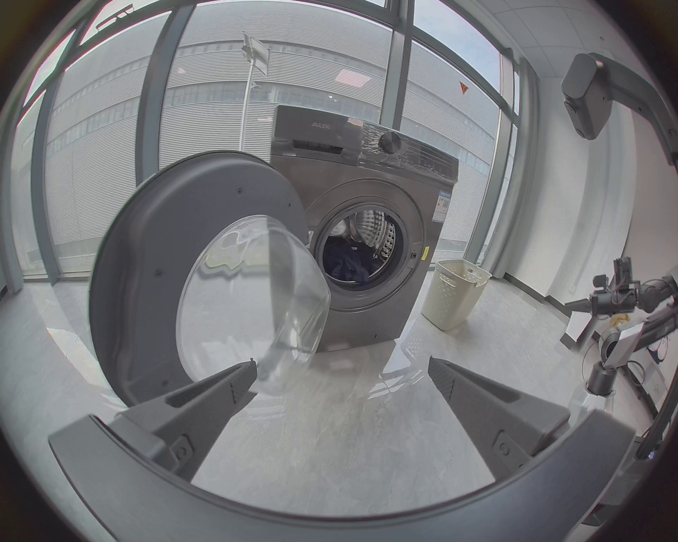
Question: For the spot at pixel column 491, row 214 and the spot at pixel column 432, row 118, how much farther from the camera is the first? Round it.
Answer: 22 inches

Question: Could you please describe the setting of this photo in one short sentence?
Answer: It is a bright indoor room with a pale, shiny floor and tall windows.

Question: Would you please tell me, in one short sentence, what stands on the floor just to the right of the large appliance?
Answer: It is a cream-coloured basket or bin.

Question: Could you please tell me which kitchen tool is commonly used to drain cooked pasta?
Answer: A colander

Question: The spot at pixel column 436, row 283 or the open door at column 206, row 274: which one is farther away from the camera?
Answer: the spot at pixel column 436, row 283

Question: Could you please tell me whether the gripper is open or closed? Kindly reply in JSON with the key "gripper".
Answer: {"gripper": "open"}

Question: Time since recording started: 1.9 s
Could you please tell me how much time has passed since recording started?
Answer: 1.9 seconds

